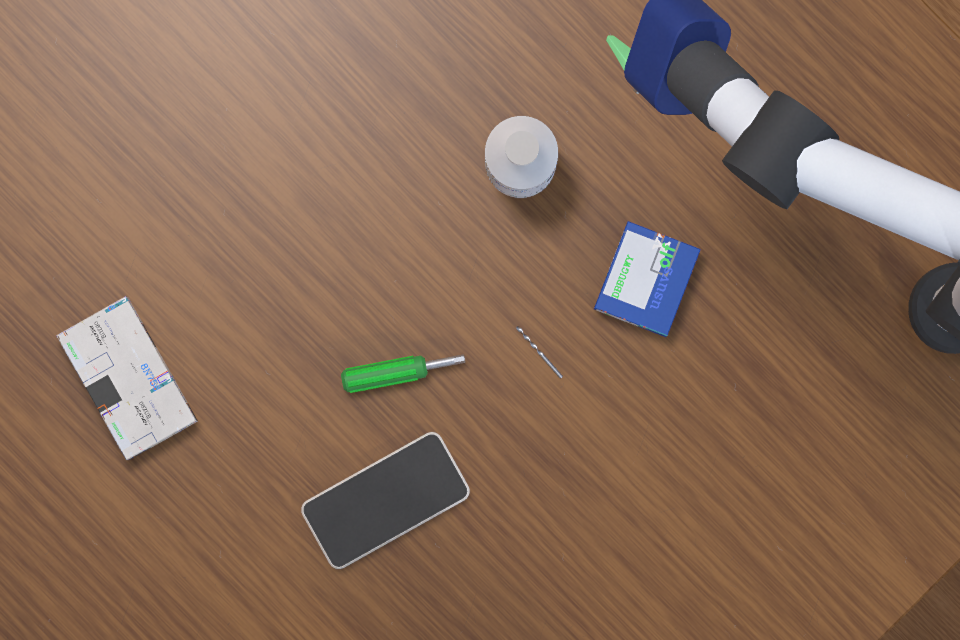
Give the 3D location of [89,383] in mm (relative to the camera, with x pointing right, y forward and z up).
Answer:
(-356, 3138, -58)

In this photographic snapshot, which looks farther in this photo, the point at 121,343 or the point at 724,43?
the point at 121,343

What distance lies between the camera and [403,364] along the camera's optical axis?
3.143m

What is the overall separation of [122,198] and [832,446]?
2.269 feet

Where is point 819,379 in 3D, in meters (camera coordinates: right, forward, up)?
(0.312, 3.162, -0.055)

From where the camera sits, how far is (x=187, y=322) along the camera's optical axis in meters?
3.166

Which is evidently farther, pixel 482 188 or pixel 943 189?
pixel 482 188

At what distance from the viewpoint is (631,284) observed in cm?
314.0

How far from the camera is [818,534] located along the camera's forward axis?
124.26 inches

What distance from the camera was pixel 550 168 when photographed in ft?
10.053

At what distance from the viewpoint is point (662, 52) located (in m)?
2.733

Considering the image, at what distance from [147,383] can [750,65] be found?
62.6cm

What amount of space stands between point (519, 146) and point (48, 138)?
45.7 centimetres

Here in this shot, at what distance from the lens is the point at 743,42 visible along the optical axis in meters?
3.175

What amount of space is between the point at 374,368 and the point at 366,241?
12.0cm

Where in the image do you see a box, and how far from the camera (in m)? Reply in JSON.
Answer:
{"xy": [647, 279], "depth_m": 3.140}

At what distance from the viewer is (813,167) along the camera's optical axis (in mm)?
2625
